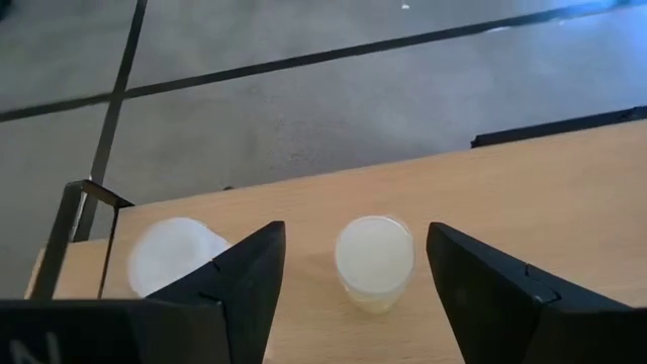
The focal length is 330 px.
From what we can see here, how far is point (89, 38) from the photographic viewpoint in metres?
1.965

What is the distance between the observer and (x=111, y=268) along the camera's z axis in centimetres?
18.1

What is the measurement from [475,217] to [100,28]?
255.1cm

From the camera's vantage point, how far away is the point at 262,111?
152.1 centimetres

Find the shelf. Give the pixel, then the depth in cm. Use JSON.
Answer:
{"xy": [526, 192], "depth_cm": 17.3}

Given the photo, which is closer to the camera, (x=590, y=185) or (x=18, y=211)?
(x=590, y=185)

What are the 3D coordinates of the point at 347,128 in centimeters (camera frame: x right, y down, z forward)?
(9.0, -24.2, 141.0)

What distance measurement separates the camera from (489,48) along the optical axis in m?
1.526

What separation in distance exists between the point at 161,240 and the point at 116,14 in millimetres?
2573

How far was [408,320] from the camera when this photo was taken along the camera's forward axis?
151 millimetres

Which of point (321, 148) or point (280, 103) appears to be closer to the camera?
point (321, 148)

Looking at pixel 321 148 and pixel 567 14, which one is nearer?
pixel 321 148

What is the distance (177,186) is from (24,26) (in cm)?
181.7

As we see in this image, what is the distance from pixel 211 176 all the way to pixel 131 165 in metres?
0.401

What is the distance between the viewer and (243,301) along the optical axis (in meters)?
0.070

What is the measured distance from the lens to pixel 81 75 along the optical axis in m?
1.800

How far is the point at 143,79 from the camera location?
5.669ft

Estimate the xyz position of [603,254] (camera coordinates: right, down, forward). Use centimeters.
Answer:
(13.2, 3.3, 15.5)

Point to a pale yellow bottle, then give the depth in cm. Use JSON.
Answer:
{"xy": [374, 259], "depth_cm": 10.6}
